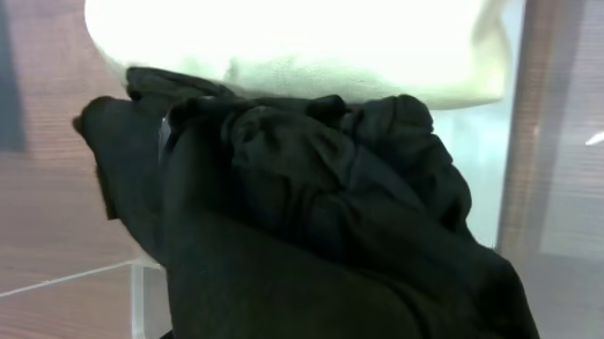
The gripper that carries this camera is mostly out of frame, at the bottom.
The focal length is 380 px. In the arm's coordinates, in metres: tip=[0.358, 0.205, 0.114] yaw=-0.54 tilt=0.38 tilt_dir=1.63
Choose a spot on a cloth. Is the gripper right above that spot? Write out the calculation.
Cloth: pixel (366, 43)
Where the gripper would land: (340, 330)
Offset right in the picture: about -0.004 m
Offset up in the picture: about 0.085 m
Picture right, in the arm's axes = (cos(yaw), sin(yaw)) = (cos(-0.54), sin(-0.54)) = (0.858, -0.514)
Picture up, in the arm's axes = (-sin(yaw), cos(yaw)) = (0.514, 0.858)
Move = offset right * picture right + offset up * picture up = -0.004 * (0.858, -0.514) + 0.085 * (0.514, 0.858) = (0.040, 0.075) m
Goal = tip + move = (0.358, 0.205) + (0.040, 0.075) = (0.398, 0.280) m
Length of the move = sqrt(0.040^2 + 0.075^2) = 0.085 m
Lined up (within 0.02 m)? 0.085 >= 0.02, so no
